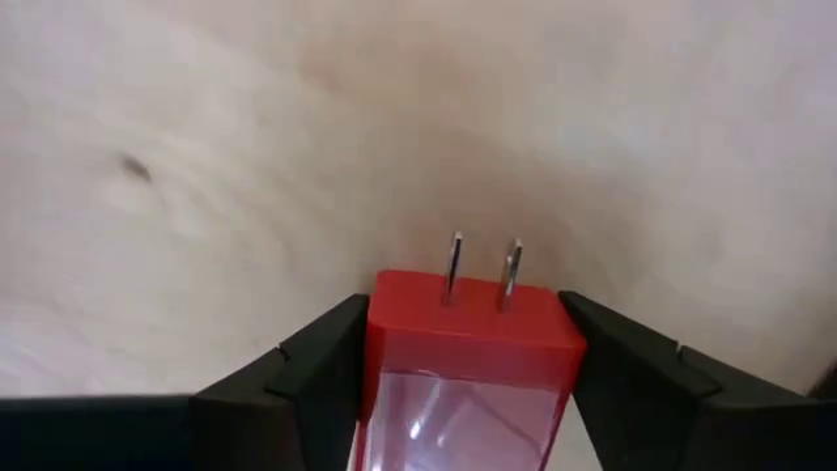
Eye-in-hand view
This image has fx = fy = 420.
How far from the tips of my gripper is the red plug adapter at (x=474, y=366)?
0.026 m
